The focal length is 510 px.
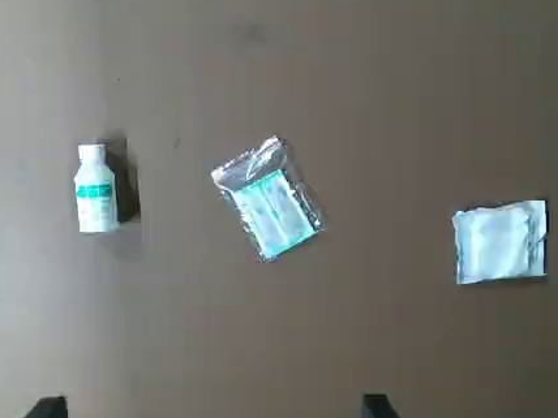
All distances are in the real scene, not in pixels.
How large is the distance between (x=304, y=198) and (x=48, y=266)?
327 millimetres

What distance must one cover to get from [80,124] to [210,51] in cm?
17.7

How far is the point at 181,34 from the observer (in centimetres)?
57.6

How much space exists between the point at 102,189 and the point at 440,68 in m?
0.406

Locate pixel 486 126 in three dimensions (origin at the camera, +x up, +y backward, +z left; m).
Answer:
(0.094, -0.598, -0.238)

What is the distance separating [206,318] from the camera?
622 millimetres

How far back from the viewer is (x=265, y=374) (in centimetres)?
63.3

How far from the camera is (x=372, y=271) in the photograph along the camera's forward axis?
2.027 feet

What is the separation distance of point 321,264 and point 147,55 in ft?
1.052

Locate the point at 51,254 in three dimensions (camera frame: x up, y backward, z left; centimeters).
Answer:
(-5.7, -60.8, 28.3)

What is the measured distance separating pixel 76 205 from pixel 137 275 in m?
0.114

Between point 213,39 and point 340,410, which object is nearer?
point 213,39

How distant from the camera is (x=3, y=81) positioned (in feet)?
1.900

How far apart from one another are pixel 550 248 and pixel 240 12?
458 millimetres

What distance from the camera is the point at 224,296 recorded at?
618 mm

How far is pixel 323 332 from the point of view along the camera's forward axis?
24.68 inches

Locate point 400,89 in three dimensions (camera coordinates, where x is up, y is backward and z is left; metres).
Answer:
(0.137, -0.590, -0.138)

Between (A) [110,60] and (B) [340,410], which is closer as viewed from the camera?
(A) [110,60]

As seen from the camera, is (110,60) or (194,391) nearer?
(110,60)

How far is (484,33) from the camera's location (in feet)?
1.917

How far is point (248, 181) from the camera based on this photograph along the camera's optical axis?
23.62 inches
